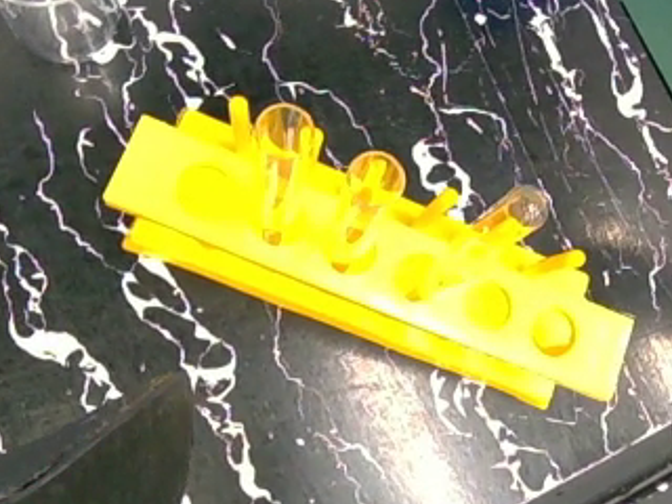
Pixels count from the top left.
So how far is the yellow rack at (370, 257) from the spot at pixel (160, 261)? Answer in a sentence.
The straight-line distance between the yellow rack at (370, 257) and the spot at pixel (160, 261) is 0.132 m.
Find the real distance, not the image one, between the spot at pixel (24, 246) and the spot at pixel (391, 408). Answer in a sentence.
The segment joining the spot at pixel (24, 246) and the spot at pixel (391, 408) has a length of 0.198 m.
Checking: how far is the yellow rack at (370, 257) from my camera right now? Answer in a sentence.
Measured from the camera, the yellow rack at (370, 257) is 0.342 m away.
